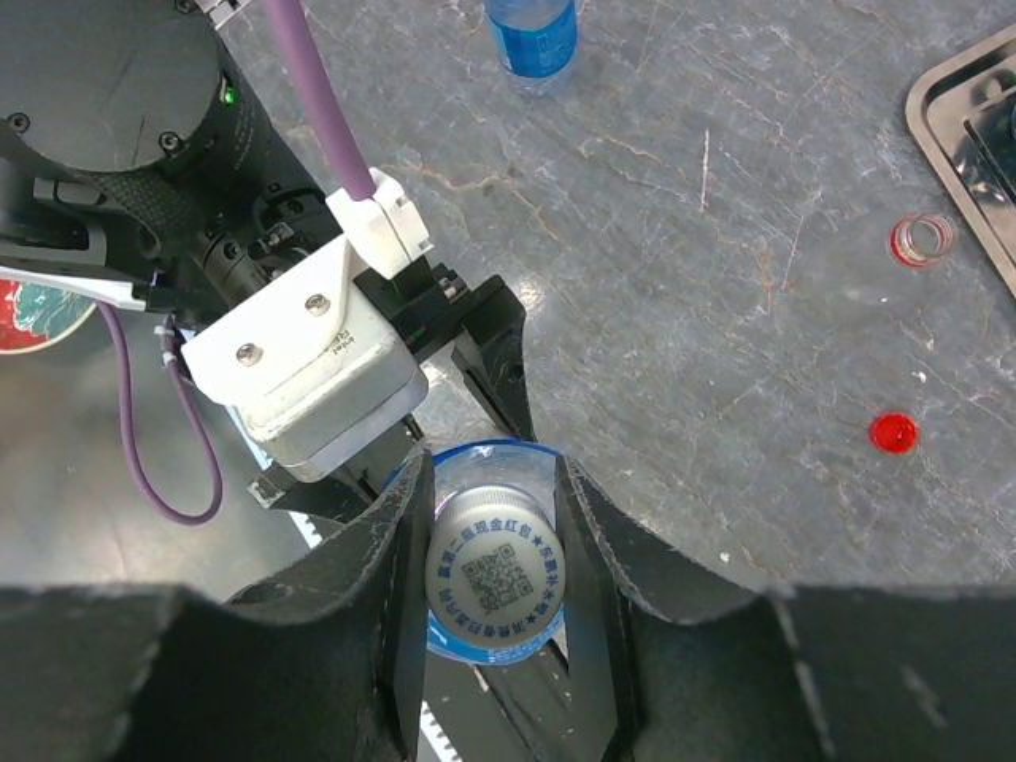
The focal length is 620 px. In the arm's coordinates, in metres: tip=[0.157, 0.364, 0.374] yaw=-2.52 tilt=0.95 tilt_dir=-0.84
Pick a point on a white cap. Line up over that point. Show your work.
White cap: pixel (494, 575)
Where the gripper would land: (497, 468)
Gap right in the picture ≈ 0.004 m
Gap up in the picture ≈ -0.018 m
Picture right, in the arm's axes = (cos(yaw), sin(yaw)) = (cos(-2.52), sin(-2.52)) = (-0.813, -0.582)
Picture up, in the arm's axes = (-sin(yaw), cos(yaw)) = (0.582, -0.813)
Move = gap right × picture right + gap up × picture up = 0.004 × (-0.813, -0.582) + (-0.018) × (0.582, -0.813) = (-0.014, 0.012) m
Goal = tip + move = (0.157, 0.364) + (-0.014, 0.012) = (0.143, 0.376) m
Length of the move = √((-0.014)² + 0.012²) = 0.018 m
Lined up before the move (within 0.02 m)? 0.018 < 0.02, so yes
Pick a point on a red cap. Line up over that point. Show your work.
Red cap: pixel (892, 427)
Where the gripper would land: (497, 468)
Gap right in the picture ≈ 0.250 m
Gap up in the picture ≈ 0.010 m
Picture right, in the arm's axes = (cos(yaw), sin(yaw)) = (cos(-2.52), sin(-2.52)) = (-0.813, -0.582)
Picture up, in the arm's axes = (-sin(yaw), cos(yaw)) = (0.582, -0.813)
Move = gap right × picture right + gap up × picture up = 0.250 × (-0.813, -0.582) + 0.010 × (0.582, -0.813) = (-0.197, -0.154) m
Goal = tip + move = (0.157, 0.364) + (-0.197, -0.154) = (-0.040, 0.210) m
Length of the move = √((-0.197)² + (-0.154)²) = 0.250 m
Lined up before the move (within 0.02 m)? 0.250 ≥ 0.02, so no
